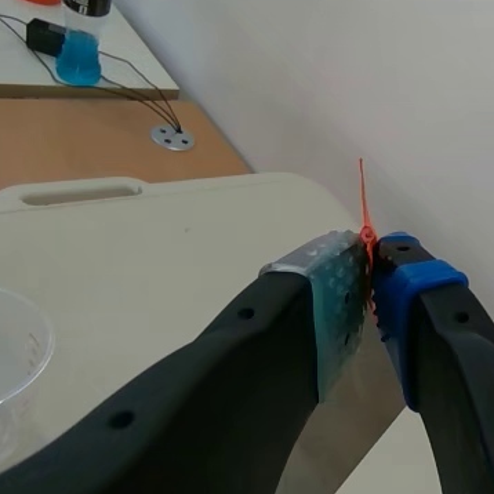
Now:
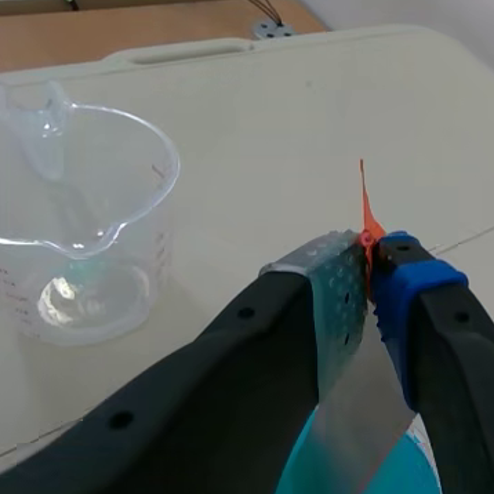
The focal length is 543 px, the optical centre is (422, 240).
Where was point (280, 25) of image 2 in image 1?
[179, 131]
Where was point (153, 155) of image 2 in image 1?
[32, 327]
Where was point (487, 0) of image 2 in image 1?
[363, 149]
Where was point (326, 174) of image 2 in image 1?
[188, 318]
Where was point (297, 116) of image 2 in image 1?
[171, 261]
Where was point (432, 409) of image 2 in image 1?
on the gripper
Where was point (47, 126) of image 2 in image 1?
out of view
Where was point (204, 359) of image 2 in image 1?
on the gripper
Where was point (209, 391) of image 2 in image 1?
on the gripper
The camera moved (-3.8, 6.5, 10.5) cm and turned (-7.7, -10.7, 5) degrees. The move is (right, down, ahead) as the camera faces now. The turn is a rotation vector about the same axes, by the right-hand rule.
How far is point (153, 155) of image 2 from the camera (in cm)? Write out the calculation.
Same point in image 1: (32, 327)
Lens distortion: too large to triangulate
Depth by eye ≈ 25.7 cm
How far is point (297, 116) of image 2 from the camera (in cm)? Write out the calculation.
Same point in image 1: (171, 261)
Lens distortion: small
Without the rotation = (171, 261) rotated by (7.7, 10.7, -5) degrees = (285, 205)
Disparity in y = 205 − 116 = 89 px
Pixels from centre = 205 − 240 = -35 px
Depth = (focal length × move down − pixels from centre × move ahead) / disparity = (543 × 6.5 − (-35) × 10.5) / 89 = (3529.5 − (-367.5)) / 89 = 3897 / 89 = 43.8 cm
